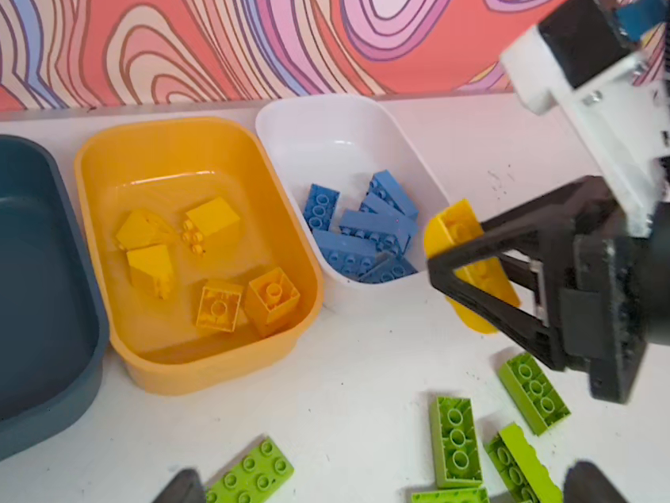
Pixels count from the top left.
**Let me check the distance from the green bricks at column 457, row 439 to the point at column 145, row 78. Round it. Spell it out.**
fifty centimetres

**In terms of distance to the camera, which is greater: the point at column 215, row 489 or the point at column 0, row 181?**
the point at column 0, row 181

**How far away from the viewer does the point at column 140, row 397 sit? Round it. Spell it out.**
forty-four centimetres

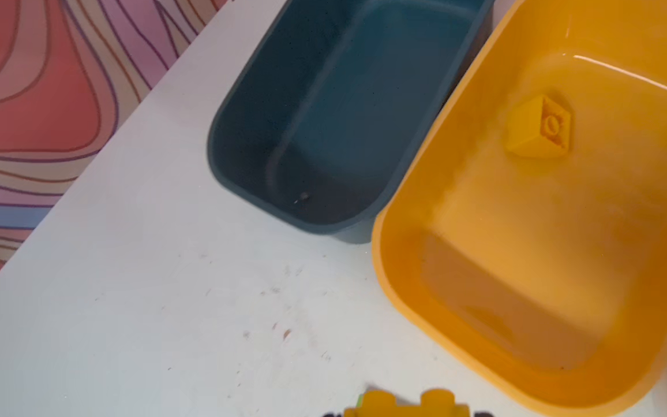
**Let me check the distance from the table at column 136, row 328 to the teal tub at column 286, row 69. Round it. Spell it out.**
twenty-five centimetres

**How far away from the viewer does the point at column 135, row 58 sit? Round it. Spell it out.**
fifty-one centimetres

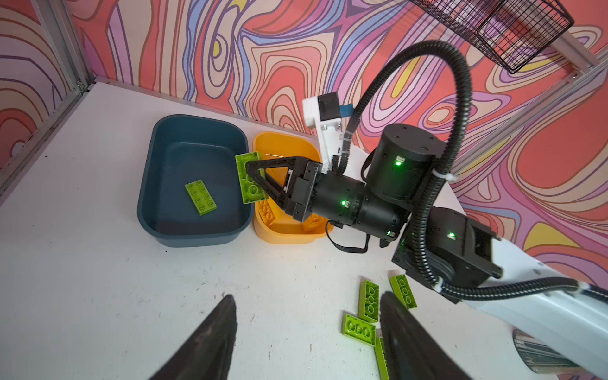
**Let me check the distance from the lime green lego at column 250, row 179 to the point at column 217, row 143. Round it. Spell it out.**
twenty-three centimetres

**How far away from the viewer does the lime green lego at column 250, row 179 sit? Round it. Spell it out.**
thirty centimetres

